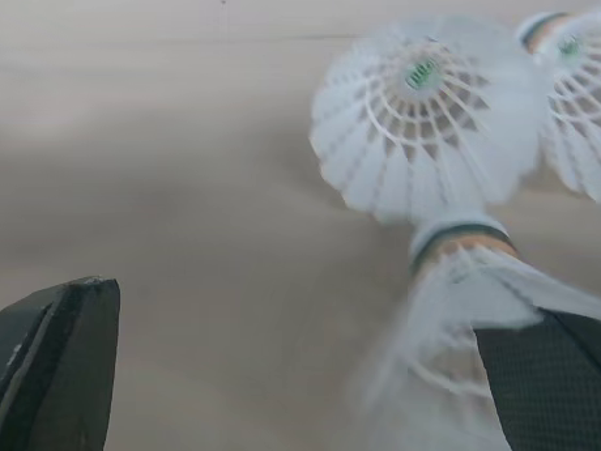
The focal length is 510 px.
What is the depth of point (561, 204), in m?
0.178
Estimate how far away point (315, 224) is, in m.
0.187
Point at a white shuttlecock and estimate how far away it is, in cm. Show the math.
Location: (430, 111)
Opposite edges: (311, 142), (542, 93)
Span in pixels = √((542 - 311)² + (142 - 93)²) = 236 px
True span ≈ 7.5 cm
Depth = focal length × true span / span in pixels = 510 × 7.5 / 236 = 16.2 cm
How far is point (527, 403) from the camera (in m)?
0.079
